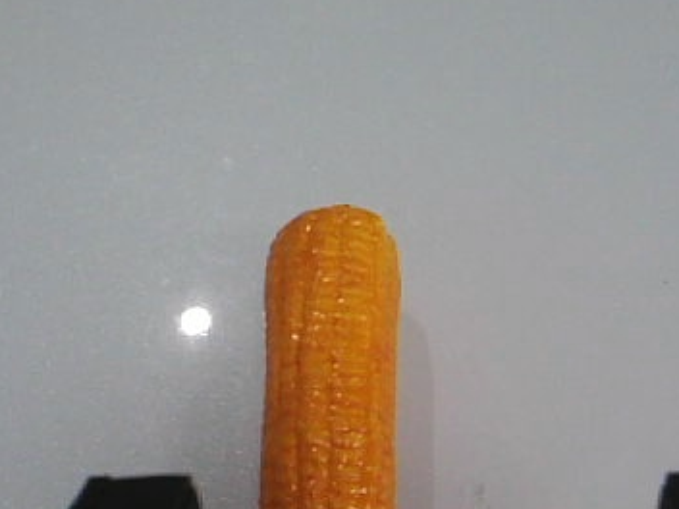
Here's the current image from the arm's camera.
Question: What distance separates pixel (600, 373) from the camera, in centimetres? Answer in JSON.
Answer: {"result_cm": 32.0}

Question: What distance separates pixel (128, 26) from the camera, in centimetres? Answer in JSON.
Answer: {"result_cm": 43.3}

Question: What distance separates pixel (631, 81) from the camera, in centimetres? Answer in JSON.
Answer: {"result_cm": 39.7}

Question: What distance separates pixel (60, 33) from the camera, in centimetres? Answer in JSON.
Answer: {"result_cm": 43.2}

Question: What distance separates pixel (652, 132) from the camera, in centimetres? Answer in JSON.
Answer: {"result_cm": 38.0}

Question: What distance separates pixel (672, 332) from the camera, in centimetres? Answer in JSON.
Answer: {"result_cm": 32.7}

